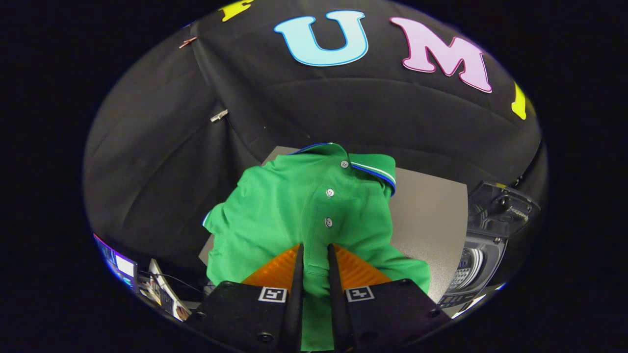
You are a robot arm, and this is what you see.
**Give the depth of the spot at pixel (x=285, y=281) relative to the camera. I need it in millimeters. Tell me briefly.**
About 80 mm from the camera.

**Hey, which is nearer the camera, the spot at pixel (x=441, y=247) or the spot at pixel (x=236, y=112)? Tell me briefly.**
The spot at pixel (x=441, y=247) is nearer.

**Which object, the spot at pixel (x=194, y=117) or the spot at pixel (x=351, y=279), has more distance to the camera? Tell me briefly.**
The spot at pixel (x=194, y=117) is more distant.

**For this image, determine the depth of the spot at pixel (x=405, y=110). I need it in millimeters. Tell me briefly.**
470 mm, roughly.

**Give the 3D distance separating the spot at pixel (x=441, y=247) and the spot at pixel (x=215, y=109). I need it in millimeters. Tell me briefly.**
About 1118 mm, straight-line.

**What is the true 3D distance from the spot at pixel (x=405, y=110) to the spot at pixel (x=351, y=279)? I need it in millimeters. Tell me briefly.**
That's roughly 617 mm.

